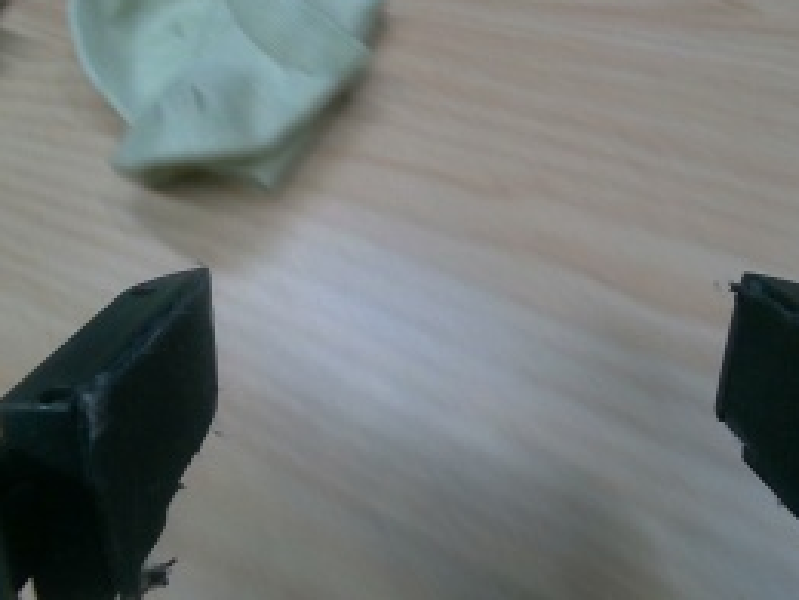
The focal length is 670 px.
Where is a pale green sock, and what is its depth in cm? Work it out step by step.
Location: (222, 50)
Edges: (78, 53), (363, 67)
Size in pixels = sqrt((363 - 78)**2 + (67 - 53)**2) = 285 px
Physical size ~ 8.5 cm
Depth = focal length * physical size / size in pixels = 670 * 8.5 / 285 = 20.0 cm
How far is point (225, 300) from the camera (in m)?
0.16
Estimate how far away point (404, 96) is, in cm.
19.0
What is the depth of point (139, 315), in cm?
8.2
